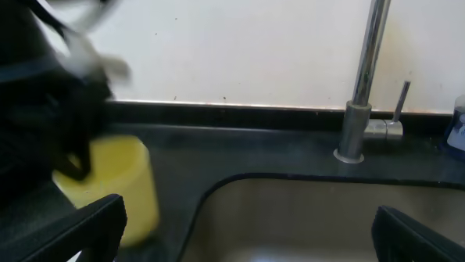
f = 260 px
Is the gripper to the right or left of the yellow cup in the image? Right
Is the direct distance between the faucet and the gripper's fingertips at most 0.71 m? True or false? True
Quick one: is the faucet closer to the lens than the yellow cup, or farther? Farther
